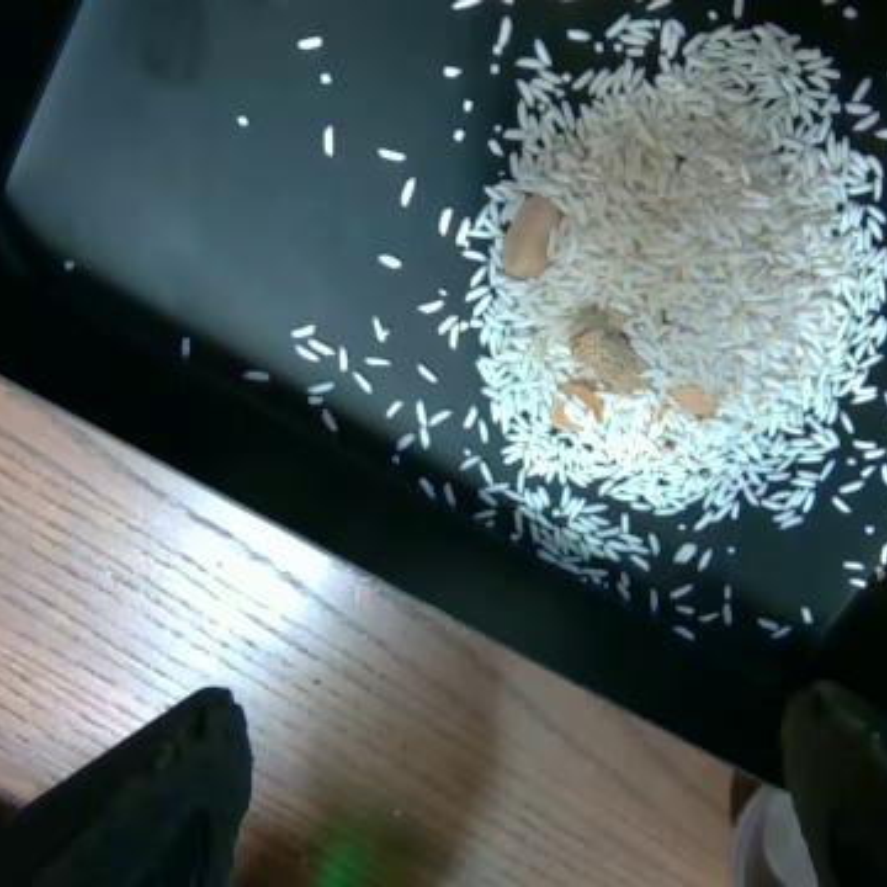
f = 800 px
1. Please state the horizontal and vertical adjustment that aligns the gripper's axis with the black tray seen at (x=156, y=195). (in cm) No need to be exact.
9 cm to the left, 4 cm up
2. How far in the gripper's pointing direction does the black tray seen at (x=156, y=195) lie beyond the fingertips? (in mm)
130 mm
